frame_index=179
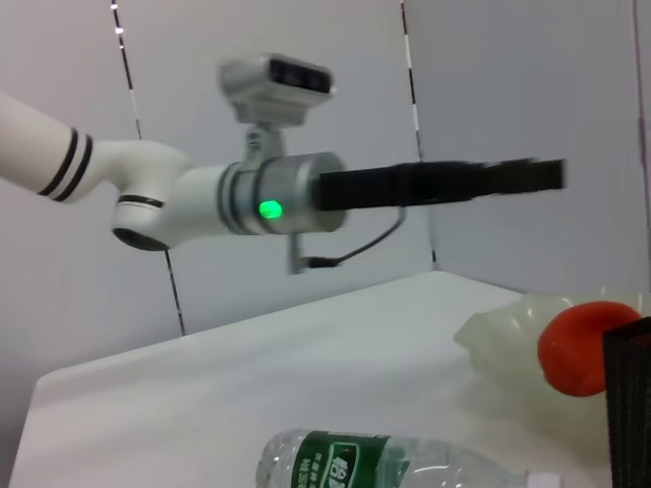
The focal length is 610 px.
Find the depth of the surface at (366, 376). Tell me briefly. Estimated at 62.0 cm.
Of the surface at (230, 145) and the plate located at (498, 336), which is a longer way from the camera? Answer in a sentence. The surface at (230, 145) is farther.
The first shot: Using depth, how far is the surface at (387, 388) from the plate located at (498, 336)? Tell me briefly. Somewhere around 11.5 cm.
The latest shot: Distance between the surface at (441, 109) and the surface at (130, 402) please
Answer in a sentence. They're about 55.8 cm apart.
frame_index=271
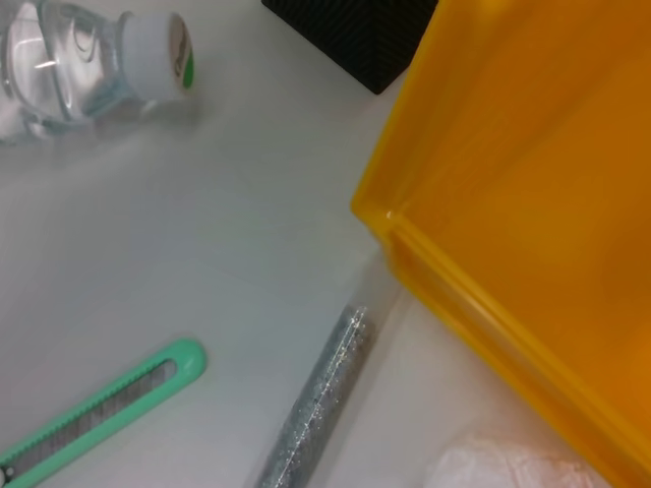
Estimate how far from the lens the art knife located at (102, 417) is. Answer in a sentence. The art knife located at (102, 417) sits about 22.7 cm away.
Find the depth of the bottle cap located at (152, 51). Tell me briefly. 22.2 cm.
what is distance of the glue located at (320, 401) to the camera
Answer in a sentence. The glue located at (320, 401) sits about 21.6 cm away.
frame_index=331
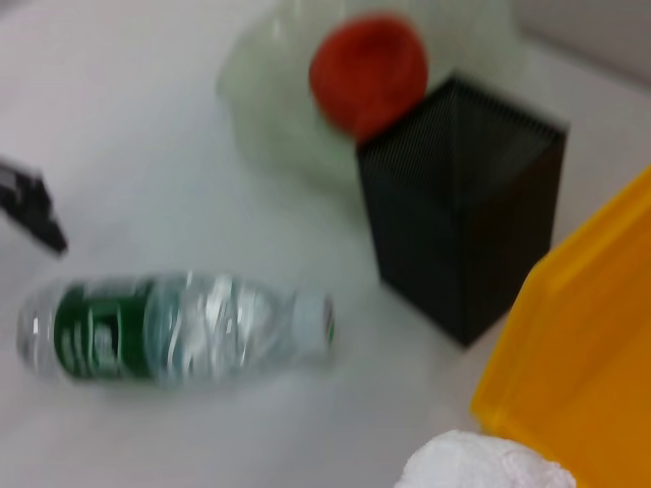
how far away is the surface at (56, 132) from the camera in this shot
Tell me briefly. Somewhere near 55.3 cm.
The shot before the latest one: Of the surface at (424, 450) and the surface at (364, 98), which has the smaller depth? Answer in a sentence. Pretty sure it's the surface at (424, 450).
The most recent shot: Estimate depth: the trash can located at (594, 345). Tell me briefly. Maybe 30.0 cm.
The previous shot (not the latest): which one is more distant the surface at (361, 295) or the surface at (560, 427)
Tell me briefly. The surface at (361, 295), by depth.
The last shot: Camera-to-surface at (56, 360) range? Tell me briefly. About 34.2 cm.
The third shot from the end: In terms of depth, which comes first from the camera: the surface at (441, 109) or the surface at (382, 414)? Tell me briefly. Looks like the surface at (382, 414).
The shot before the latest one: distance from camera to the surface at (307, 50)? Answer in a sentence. The camera is 26.7 cm from the surface at (307, 50).
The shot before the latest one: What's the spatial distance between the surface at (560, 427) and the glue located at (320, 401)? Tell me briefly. 7.9 cm or so.
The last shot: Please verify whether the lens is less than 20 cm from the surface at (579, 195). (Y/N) N
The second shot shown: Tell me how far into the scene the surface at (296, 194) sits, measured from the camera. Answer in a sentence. It's roughly 24.7 cm from the lens.
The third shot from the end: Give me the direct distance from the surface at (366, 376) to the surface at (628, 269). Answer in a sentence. They're about 29.0 cm apart.
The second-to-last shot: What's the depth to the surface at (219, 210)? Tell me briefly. 24.8 cm.
